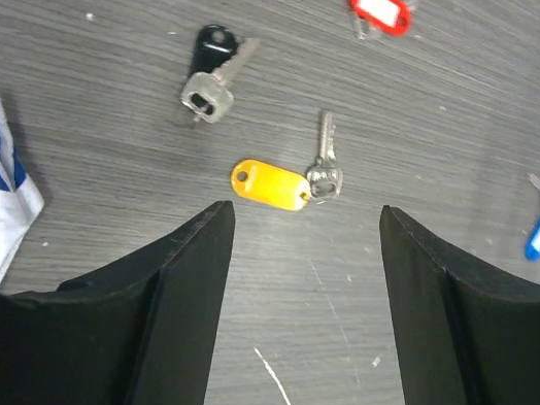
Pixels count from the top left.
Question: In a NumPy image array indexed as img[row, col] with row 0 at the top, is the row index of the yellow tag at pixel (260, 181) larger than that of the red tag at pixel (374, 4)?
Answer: yes

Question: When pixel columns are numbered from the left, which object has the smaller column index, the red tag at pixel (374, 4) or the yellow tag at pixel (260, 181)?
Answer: the yellow tag

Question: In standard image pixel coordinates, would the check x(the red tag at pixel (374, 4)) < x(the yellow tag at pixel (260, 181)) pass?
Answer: no

